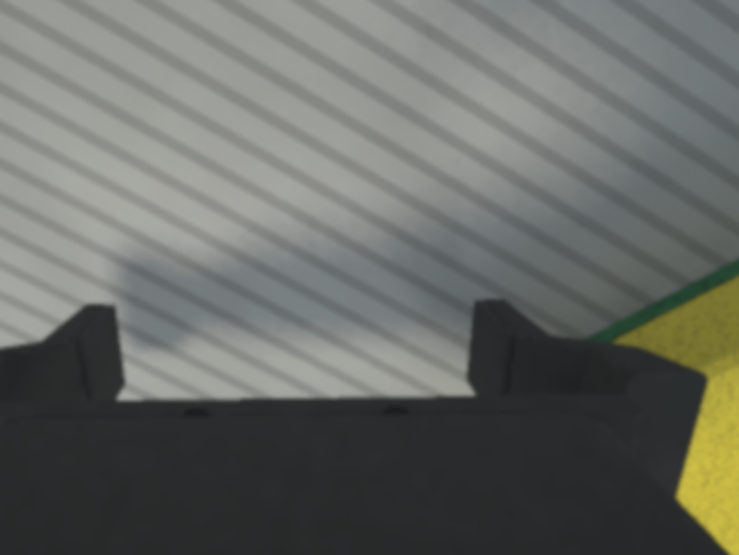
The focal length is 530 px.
What's the z-distance of the spot at pixel (427, 317) from the camera?

0.157m.

What's the z-distance of the spot at pixel (567, 68) from the camera?

0.140m.

What's the z-distance of the spot at pixel (367, 374) from the camera?

0.161m.

What's the z-distance of the spot at pixel (207, 419) from the camera?

0.081m.

What's the z-distance of the spot at pixel (210, 246) from the camera?

0.143m.

What's the z-distance of the spot at pixel (495, 113) from the camera?

0.141m.

